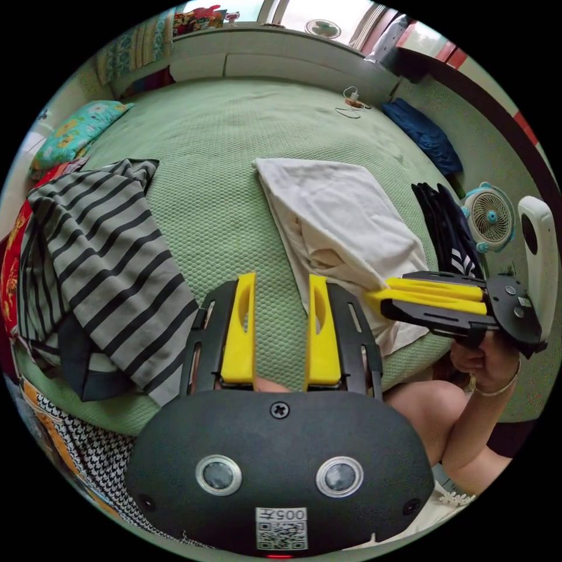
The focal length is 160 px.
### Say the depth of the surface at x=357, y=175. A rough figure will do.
The surface at x=357, y=175 sits about 32 cm away.

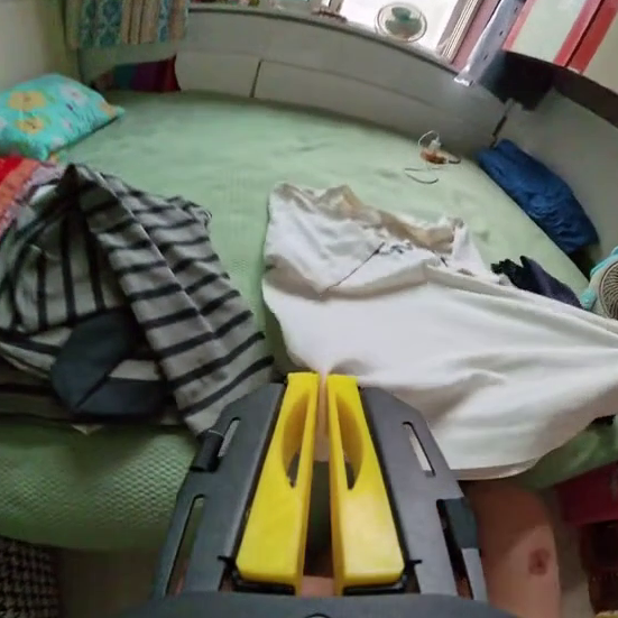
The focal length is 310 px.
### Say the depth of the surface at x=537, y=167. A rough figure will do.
The surface at x=537, y=167 sits about 129 cm away.

